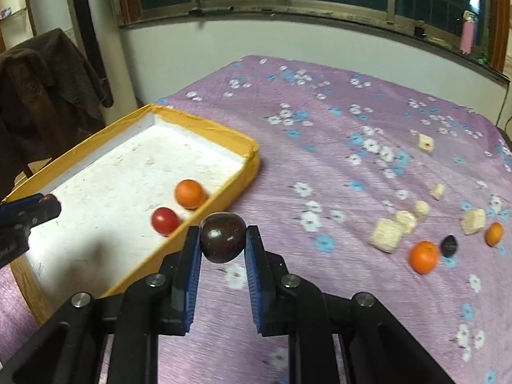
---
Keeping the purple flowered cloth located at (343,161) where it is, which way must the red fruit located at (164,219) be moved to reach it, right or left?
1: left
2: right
2
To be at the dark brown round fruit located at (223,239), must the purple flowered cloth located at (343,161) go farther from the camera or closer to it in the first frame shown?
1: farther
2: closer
2
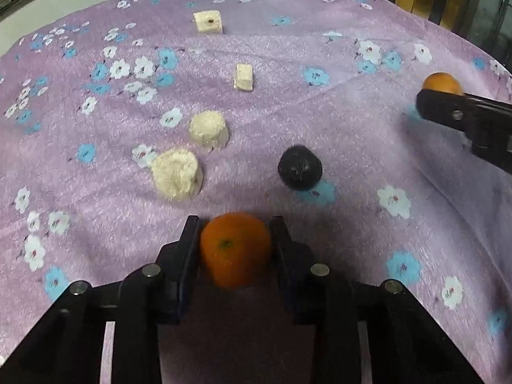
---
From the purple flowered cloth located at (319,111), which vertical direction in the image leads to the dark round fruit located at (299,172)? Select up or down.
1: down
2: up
1
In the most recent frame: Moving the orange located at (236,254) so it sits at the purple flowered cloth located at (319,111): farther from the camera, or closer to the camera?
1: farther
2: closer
1
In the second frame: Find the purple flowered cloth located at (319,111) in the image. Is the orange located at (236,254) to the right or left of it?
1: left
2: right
1
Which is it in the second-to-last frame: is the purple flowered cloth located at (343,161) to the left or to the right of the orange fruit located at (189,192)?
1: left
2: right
2
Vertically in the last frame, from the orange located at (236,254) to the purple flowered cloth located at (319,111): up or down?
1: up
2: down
1
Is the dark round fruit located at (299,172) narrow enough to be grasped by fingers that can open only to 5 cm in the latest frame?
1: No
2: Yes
2
